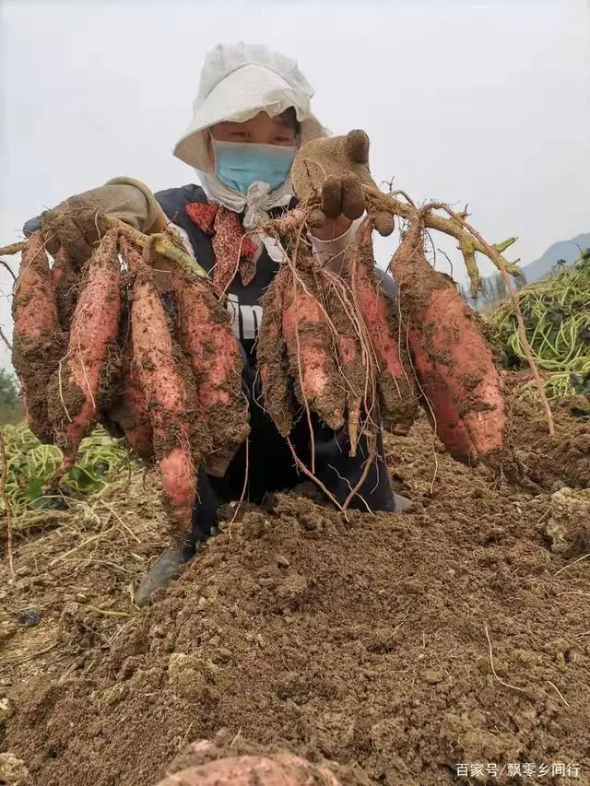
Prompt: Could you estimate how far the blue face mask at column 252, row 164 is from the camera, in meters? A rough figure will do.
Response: 1.42 meters

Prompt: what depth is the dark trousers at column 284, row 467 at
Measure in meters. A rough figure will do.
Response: 1.46 meters

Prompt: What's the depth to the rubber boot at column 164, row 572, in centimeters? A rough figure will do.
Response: 130 centimeters

